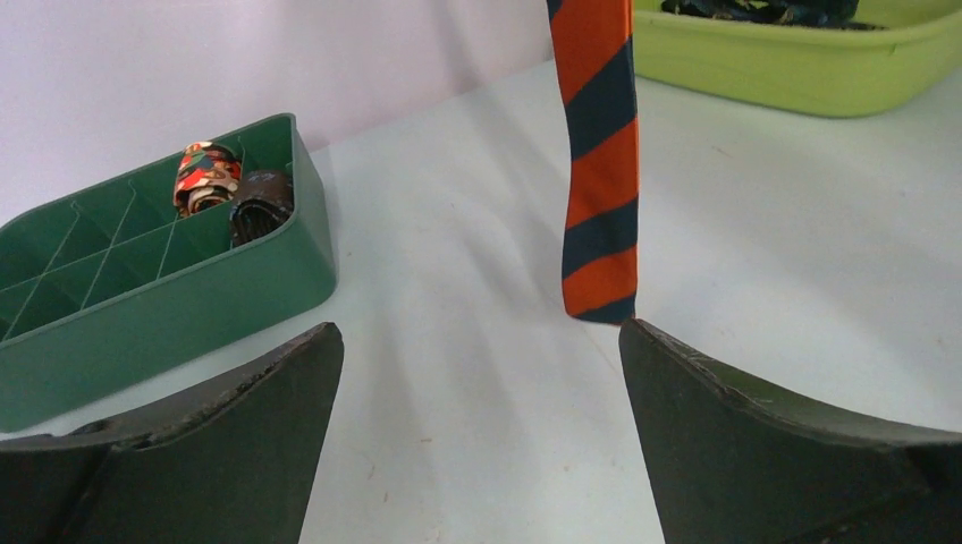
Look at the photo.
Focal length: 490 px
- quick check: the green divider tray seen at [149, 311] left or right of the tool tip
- left
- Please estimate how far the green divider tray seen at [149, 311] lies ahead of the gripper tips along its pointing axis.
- around 117mm
